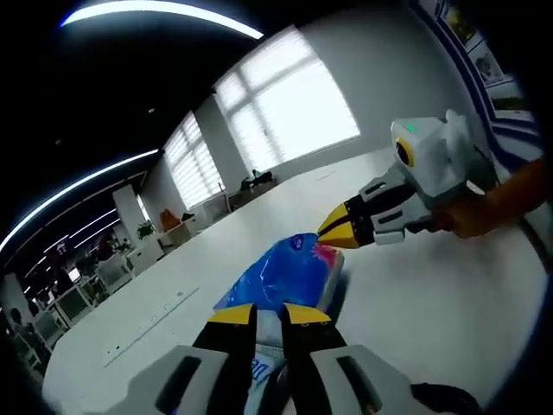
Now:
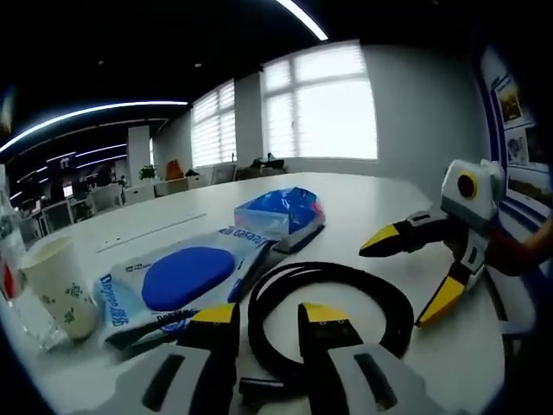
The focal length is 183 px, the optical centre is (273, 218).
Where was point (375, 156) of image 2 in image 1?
[357, 132]
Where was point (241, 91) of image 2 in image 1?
[203, 119]
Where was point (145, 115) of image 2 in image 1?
[123, 175]
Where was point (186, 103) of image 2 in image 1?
[156, 150]
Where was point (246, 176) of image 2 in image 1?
[241, 202]
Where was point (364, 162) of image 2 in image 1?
[347, 143]
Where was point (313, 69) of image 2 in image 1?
[262, 71]
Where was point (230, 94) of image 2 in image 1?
[194, 127]
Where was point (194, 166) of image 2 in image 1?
[188, 207]
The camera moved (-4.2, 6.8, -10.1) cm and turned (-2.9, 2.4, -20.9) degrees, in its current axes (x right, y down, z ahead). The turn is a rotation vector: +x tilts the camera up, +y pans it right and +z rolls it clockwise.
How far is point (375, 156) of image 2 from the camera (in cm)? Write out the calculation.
In image 1: (357, 132)
Lens distortion: too large to triangulate
Depth ≈ 186.1 cm
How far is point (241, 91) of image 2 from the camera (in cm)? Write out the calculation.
In image 1: (203, 119)
Lens distortion: too large to triangulate
Depth ≈ 273.2 cm
